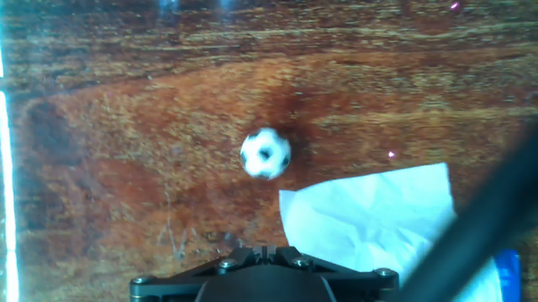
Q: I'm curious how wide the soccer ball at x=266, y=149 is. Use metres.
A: 0.036 m
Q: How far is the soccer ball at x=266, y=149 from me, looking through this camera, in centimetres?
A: 26.6 cm
